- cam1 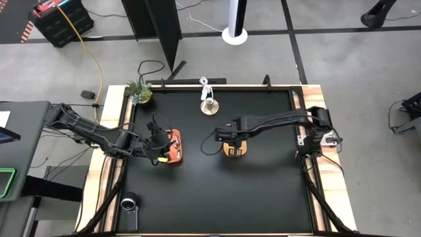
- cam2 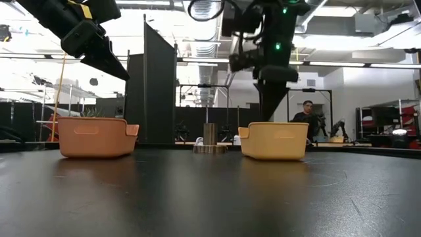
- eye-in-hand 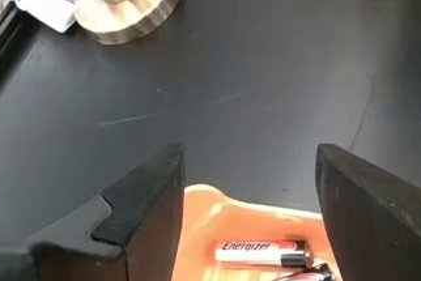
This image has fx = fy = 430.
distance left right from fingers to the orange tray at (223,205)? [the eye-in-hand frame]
Left by 0.5cm
